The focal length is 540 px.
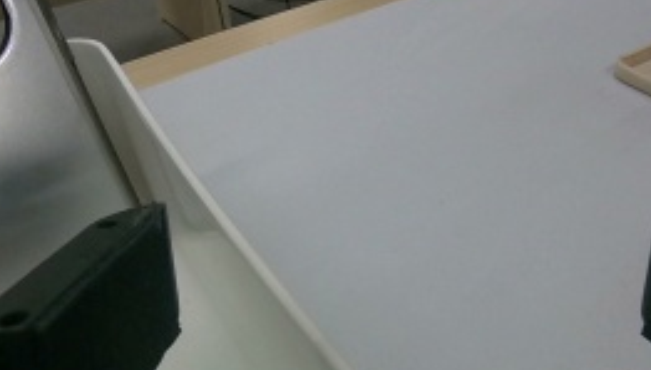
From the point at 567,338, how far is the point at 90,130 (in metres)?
0.234

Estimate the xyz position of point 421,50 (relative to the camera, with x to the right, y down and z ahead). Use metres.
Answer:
(0.079, -0.110, 0.439)

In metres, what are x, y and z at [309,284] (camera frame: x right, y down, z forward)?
(-0.007, 0.047, 0.258)

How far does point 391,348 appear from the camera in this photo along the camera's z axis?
0.744 ft

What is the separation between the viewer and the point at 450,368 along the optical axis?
217mm

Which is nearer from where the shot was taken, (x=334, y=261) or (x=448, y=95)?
(x=334, y=261)

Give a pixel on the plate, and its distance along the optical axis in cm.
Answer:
(224, 366), 22.6 cm

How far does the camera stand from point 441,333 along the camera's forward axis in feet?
0.756

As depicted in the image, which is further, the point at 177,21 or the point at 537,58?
the point at 177,21

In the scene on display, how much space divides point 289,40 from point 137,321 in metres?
0.409

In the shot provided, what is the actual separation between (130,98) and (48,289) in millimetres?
155

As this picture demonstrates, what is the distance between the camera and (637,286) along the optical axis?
24.1 cm

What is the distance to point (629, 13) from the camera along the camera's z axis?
1.518 ft

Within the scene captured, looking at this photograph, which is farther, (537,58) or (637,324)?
(537,58)

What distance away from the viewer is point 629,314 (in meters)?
0.229

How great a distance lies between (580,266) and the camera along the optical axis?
9.92 inches

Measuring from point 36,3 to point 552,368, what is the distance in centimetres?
26.9

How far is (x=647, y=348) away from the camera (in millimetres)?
215
